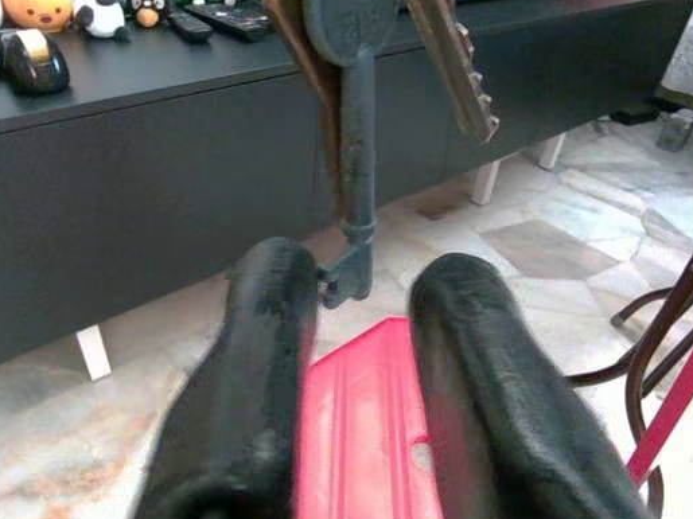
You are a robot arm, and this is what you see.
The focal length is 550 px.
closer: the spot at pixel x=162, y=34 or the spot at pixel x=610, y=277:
the spot at pixel x=162, y=34
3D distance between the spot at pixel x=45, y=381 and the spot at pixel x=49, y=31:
63 cm
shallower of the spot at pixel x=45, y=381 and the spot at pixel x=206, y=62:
the spot at pixel x=206, y=62
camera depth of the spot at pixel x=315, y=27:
11 cm
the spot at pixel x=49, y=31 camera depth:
85 cm
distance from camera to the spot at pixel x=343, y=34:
12 cm
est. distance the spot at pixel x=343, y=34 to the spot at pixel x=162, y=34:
90 cm
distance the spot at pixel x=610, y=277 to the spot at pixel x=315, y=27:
149 cm
